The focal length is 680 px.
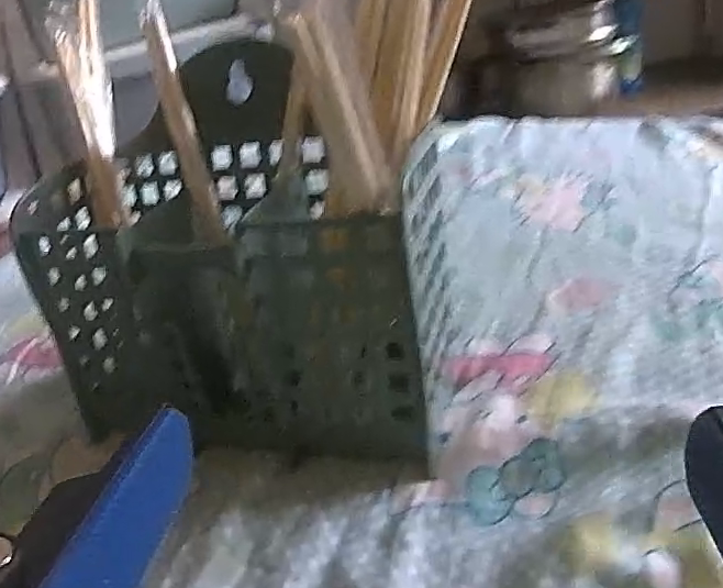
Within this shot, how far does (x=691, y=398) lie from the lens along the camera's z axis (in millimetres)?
255

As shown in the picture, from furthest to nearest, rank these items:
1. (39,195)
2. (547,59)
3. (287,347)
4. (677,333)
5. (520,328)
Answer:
(547,59), (520,328), (677,333), (39,195), (287,347)

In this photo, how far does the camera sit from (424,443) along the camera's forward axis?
250mm

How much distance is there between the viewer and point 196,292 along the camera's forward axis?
0.808 ft

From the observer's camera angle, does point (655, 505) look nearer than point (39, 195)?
Yes

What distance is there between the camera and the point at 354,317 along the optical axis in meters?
0.231

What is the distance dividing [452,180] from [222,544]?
357 millimetres

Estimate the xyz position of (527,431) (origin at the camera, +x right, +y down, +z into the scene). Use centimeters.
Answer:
(6.3, 5.4, 25.3)

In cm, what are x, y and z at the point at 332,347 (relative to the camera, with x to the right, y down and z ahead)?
(-1.0, 1.9, 24.1)

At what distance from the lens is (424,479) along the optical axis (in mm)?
250

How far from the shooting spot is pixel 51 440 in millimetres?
301

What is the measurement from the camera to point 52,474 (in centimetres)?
27.8

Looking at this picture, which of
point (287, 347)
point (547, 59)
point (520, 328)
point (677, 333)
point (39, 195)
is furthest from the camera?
point (547, 59)

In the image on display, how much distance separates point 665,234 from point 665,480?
215mm

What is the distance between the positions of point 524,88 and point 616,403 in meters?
0.845

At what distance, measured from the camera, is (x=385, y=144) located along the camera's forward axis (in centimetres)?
25.3

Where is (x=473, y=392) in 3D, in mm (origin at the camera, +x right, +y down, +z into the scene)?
(48, 44, 291)

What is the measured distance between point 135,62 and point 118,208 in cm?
52.5

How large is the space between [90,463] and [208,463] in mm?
59

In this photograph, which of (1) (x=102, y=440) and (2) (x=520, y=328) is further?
(2) (x=520, y=328)

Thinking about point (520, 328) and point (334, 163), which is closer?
point (334, 163)

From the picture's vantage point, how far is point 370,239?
0.214 metres

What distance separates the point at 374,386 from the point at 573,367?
100mm
